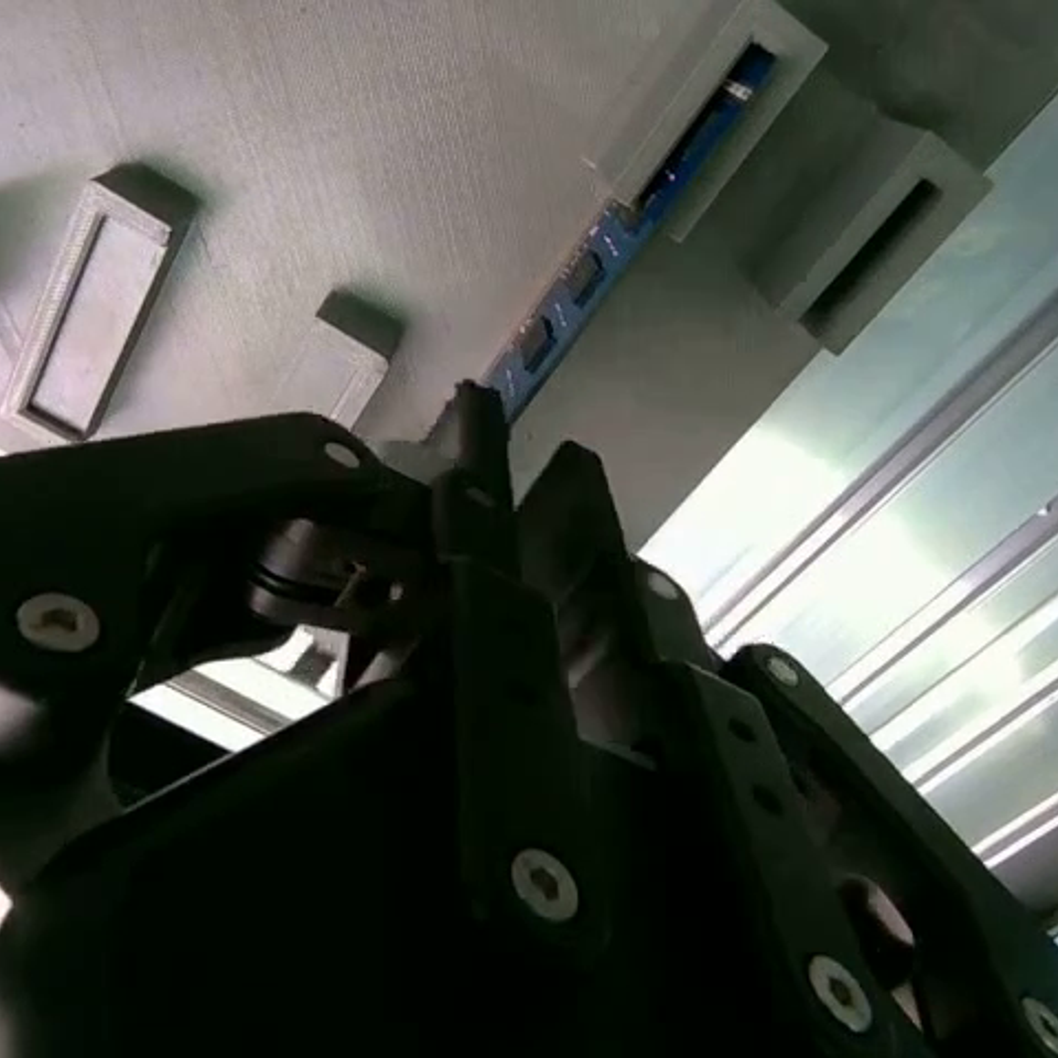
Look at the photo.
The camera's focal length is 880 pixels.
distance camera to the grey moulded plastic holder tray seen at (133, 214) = 16 cm
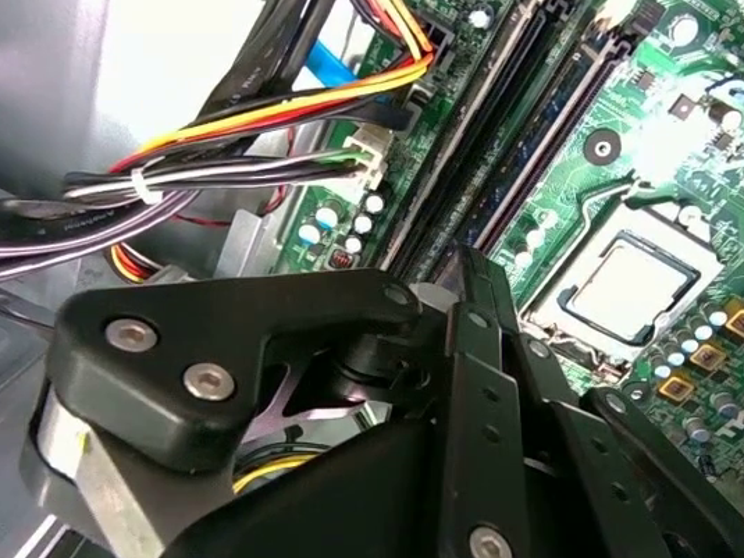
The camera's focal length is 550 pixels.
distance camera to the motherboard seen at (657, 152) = 18 cm
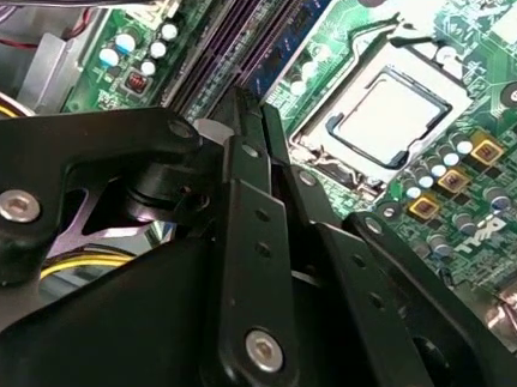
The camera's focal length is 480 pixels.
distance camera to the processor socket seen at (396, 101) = 19 cm
